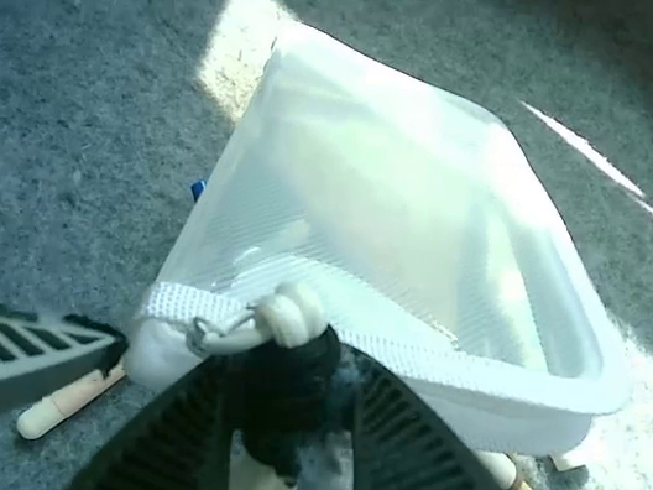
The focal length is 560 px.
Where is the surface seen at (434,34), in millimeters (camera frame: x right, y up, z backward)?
(66, 129, -343)

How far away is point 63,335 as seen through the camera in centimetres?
9.8

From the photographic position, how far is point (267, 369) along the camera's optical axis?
107 mm

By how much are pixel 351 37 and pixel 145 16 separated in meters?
0.12

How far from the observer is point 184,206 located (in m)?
0.27

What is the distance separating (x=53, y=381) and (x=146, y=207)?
0.595 ft

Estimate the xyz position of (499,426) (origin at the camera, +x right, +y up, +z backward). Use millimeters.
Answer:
(42, -44, -136)

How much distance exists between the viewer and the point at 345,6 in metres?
0.35

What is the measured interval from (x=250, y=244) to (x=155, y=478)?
0.17 metres

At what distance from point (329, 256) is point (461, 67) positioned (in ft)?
0.52

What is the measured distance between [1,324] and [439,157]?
0.22 meters

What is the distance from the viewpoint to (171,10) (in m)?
0.33

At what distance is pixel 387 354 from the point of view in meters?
0.13

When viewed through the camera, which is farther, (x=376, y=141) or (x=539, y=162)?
(x=539, y=162)

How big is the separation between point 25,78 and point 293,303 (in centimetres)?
26.2

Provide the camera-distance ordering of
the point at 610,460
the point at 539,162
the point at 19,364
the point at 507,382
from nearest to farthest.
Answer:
the point at 19,364 < the point at 507,382 < the point at 610,460 < the point at 539,162

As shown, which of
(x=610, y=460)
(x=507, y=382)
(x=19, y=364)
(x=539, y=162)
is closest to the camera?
(x=19, y=364)

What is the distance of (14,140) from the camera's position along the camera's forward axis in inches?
10.81

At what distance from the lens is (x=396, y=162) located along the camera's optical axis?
0.880ft

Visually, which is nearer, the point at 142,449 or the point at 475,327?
the point at 142,449

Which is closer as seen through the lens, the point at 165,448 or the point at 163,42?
the point at 165,448

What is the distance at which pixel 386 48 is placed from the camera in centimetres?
33.2

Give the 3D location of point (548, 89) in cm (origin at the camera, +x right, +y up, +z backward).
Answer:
(13.1, 9.2, -33.2)
